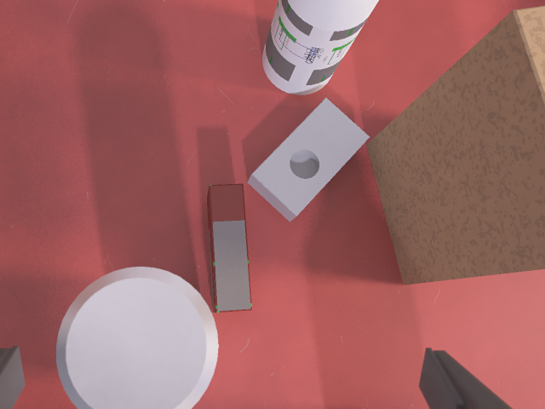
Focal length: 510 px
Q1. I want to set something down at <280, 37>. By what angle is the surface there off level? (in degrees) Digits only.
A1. 90

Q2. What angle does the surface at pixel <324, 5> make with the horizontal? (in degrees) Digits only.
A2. 67

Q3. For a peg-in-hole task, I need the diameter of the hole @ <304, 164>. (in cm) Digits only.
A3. 2

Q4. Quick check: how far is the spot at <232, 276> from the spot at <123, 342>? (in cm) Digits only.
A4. 11

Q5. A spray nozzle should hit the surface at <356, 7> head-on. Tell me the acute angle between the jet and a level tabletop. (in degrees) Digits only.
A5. 23

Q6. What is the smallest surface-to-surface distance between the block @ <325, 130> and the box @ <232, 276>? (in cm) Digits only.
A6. 1

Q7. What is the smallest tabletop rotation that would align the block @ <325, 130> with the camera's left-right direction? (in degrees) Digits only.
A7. 48

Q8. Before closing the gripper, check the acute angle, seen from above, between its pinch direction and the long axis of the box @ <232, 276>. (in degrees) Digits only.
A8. 86

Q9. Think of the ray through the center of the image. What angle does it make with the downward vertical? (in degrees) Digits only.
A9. 15

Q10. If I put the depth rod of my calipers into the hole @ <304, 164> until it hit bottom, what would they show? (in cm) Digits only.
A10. 1

